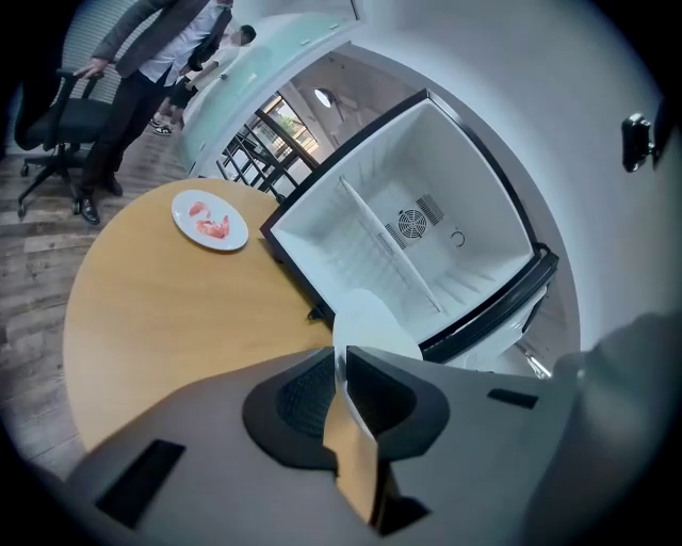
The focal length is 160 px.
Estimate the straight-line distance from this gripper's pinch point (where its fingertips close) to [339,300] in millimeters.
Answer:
253

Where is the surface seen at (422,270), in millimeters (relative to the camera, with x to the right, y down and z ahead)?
(260, 4, 462)

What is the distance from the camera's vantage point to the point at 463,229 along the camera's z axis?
0.40 meters

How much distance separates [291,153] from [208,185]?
1.12 metres

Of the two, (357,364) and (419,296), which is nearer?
(357,364)

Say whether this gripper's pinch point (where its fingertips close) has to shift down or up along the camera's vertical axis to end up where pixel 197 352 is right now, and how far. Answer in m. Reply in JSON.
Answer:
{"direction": "down", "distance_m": 0.036}

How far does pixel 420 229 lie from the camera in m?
0.43

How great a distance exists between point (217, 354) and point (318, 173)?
31.9 cm

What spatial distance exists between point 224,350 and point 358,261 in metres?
0.41

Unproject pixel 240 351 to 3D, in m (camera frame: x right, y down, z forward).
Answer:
(-0.122, 0.104, 0.171)

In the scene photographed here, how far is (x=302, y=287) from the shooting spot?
14.28 inches

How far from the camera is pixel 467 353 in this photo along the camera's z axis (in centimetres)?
24.0

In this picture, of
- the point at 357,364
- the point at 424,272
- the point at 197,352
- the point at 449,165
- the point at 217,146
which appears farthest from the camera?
the point at 217,146

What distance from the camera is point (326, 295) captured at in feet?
1.09

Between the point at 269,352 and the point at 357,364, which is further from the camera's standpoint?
the point at 269,352

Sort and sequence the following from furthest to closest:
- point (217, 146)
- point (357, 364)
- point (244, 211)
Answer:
point (217, 146) > point (244, 211) > point (357, 364)

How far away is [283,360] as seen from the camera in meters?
0.08

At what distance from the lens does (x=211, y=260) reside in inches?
8.34

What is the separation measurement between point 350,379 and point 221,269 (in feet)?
0.79

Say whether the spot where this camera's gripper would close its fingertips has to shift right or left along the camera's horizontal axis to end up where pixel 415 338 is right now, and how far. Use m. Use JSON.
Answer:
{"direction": "right", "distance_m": 0.156}

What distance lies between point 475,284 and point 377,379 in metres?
0.36

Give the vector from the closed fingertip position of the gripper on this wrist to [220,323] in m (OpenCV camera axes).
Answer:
(-0.157, 0.016, 0.061)

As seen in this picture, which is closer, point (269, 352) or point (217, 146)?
point (269, 352)

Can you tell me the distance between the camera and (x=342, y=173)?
289 mm

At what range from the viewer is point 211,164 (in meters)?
1.21

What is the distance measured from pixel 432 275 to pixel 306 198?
41.5 cm

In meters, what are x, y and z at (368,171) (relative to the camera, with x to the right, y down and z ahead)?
(0.073, -0.235, 0.348)
